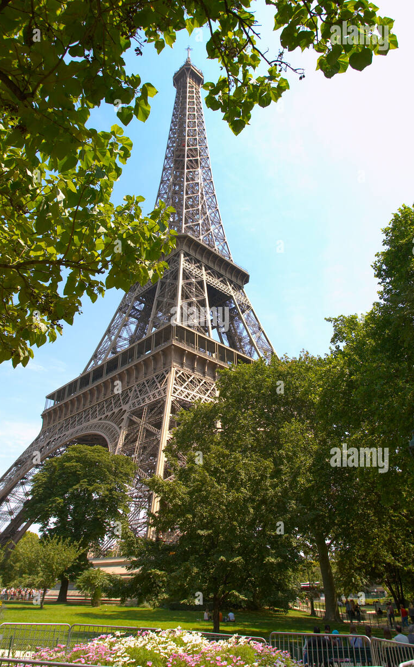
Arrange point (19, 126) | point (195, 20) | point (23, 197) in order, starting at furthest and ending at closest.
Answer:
point (23, 197)
point (195, 20)
point (19, 126)

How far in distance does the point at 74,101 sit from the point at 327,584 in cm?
2860

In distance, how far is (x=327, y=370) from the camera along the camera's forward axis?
20962mm

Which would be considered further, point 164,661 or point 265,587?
point 265,587

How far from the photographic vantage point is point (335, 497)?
851 inches

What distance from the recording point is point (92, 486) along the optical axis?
105 feet

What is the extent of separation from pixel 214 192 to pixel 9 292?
5577 centimetres

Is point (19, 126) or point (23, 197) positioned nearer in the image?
point (19, 126)

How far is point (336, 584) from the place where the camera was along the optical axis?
1565 inches

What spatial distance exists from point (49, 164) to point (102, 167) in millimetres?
637

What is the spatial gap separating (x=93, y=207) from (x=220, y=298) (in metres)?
43.5

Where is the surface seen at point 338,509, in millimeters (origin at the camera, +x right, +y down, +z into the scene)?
(6561, 8797, 20580)

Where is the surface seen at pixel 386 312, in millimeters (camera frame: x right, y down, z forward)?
(7097, -843, 16554)

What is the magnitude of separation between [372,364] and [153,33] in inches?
558

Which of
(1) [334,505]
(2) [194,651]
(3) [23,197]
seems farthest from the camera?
(1) [334,505]

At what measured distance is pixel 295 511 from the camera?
18786 millimetres

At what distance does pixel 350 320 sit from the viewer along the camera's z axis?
2290 cm

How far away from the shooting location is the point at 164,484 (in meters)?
16.1

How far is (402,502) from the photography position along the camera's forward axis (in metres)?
17.3

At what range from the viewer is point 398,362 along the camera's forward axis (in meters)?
16.6

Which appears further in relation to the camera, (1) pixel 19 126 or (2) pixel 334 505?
(2) pixel 334 505

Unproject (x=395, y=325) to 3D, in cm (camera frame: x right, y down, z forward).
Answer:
(687, -30, 1520)

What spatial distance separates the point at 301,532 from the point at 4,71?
77.0 feet
